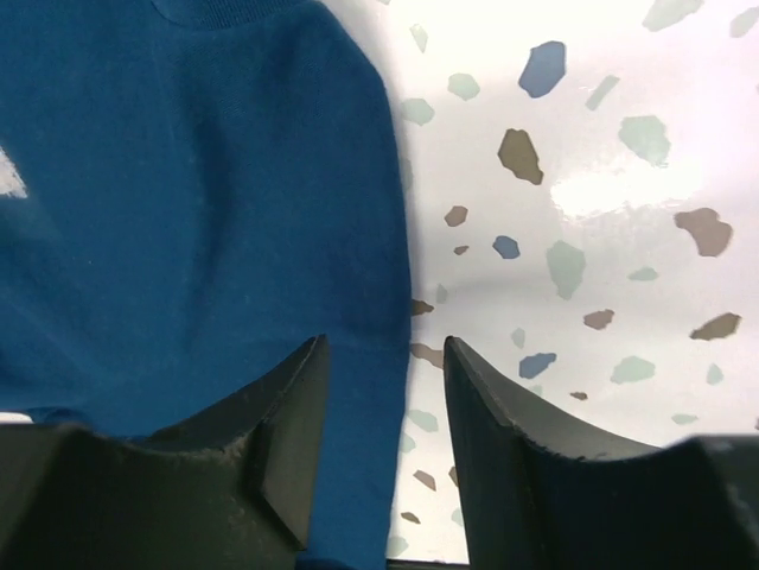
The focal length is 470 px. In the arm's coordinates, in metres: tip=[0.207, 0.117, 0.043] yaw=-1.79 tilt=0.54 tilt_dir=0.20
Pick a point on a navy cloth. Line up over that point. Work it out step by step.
Navy cloth: at (206, 222)
Spot straight below the gripper: (406, 305)
Gap right in the picture ≈ -0.080 m
Gap up in the picture ≈ 0.029 m
Picture right, in the arm's axes = (cos(yaw), sin(yaw)) = (cos(-1.79), sin(-1.79)) = (-0.217, -0.976)
Picture up, in the arm's axes = (-sin(yaw), cos(yaw)) = (0.976, -0.217)
Move = gap right · picture right + gap up · picture up = -0.080 · (-0.217, -0.976) + 0.029 · (0.976, -0.217) = (0.046, 0.072) m
Goal = tip + move = (0.207, 0.117) + (0.046, 0.072) = (0.253, 0.189) m
Distance to move = √(0.046² + 0.072²) = 0.085 m
Lined up before the move (within 0.02 m)? 0.085 ≥ 0.02, so no
